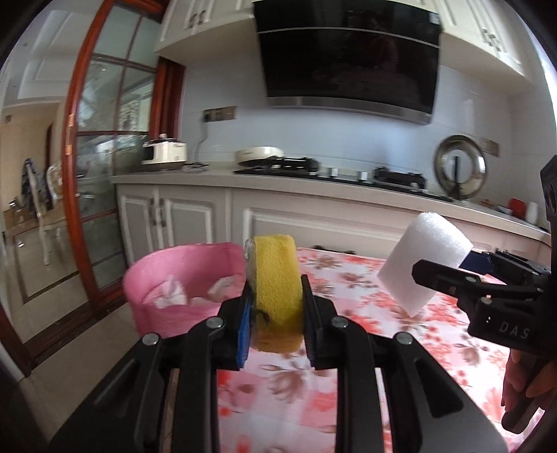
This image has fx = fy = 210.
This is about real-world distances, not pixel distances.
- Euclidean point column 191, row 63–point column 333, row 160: 129.0 cm
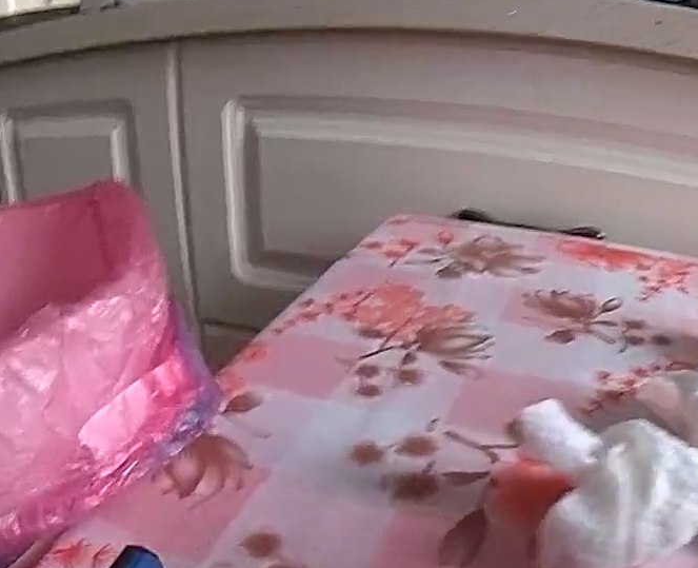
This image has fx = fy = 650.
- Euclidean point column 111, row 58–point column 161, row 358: 51.0 cm
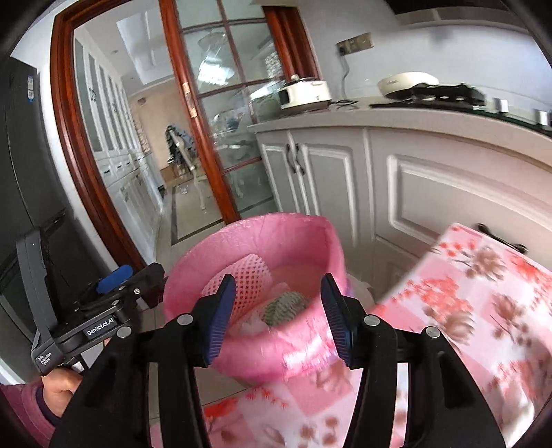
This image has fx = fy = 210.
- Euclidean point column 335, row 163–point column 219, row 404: 65.7 cm
